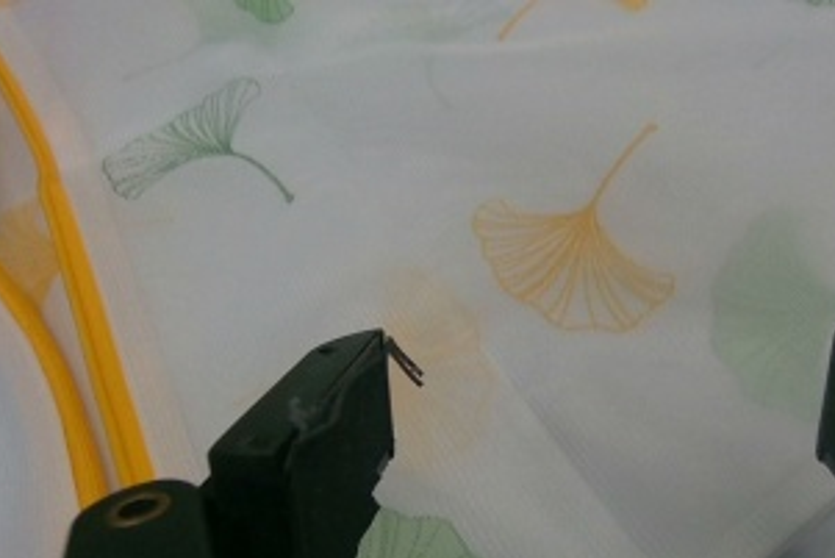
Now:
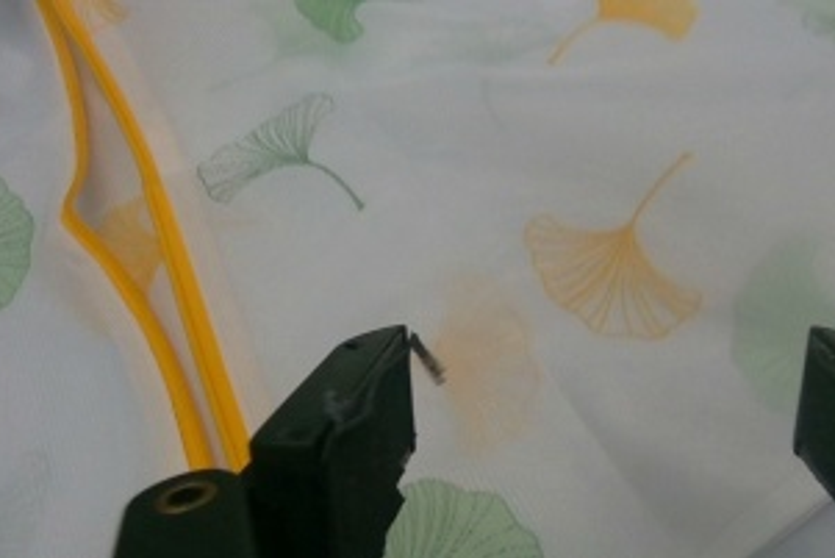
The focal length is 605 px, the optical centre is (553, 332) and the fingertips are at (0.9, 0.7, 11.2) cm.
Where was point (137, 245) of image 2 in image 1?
[31, 253]
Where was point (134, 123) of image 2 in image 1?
[32, 116]
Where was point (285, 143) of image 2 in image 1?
[205, 133]
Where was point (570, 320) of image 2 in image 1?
[526, 313]
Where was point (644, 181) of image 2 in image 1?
[606, 158]
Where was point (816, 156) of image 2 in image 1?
[795, 124]
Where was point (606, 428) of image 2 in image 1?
[571, 434]
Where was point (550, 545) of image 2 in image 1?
out of view
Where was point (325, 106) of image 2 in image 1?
[252, 92]
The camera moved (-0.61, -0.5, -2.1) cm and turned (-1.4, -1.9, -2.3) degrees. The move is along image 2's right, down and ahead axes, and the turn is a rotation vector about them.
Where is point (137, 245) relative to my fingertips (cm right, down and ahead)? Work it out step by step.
Same point in image 1: (31, 253)
Lens distortion: small
Corrected for the turn = (31, 253) rotated by (1.4, 1.9, 2.3) degrees = (67, 220)
Disparity in x = 67 - 137 = -70 px
Pixels from centre = 67 - 553 = -486 px
Depth = (focal length * move right - pixels from centre * move ahead) / disparity = (605 * (-0.61) - (-486) * (-2.1)) / (-70) = (-369.05 - 1020.6) / (-70) = -1389.65 / (-70) = 19.9 cm
Right of the camera = (x - centre x) * depth / focal length = (137 - 553) * 19.9 / 605 = -13.7 cm
Down from the camera = (y - centre y) * depth / focal length = (245 - 332) * 19.9 / 605 = -2.9 cm
From the fingertips = (right, down, depth) - fingertips = (-13.7, -2.9, 19.9) - (0.9, 0.7, 11.2) = (-14.6, -3.6, 8.7) cm
Between the fingers? no
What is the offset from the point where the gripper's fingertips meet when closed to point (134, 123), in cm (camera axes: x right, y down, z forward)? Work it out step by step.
Same point in image 1: (32, 116)
Lens distortion: small
Corrected for the turn = (32, 116) rotated by (1.4, 1.9, 2.3) degrees = (70, 85)
Disparity in x = 70 - 134 = -64 px
Pixels from centre = 70 - 553 = -483 px
Depth = (focal length * move right - pixels from centre * move ahead) / disparity = (605 * (-0.61) - (-483) * (-2.1)) / (-64) = (-369.05 - 1014.3) / (-64) = -1383.35 / (-64) = 21.6 cm
Right of the camera = (x - centre x) * depth / focal length = (134 - 553) * 21.6 / 605 = -15.0 cm
Down from the camera = (y - centre y) * depth / focal length = (123 - 332) * 21.6 / 605 = -7.5 cm
From the fingertips = (right, down, depth) - fingertips = (-15.0, -7.5, 21.6) - (0.9, 0.7, 11.2) = (-15.9, -8.2, 10.4) cm
Between the fingers? no
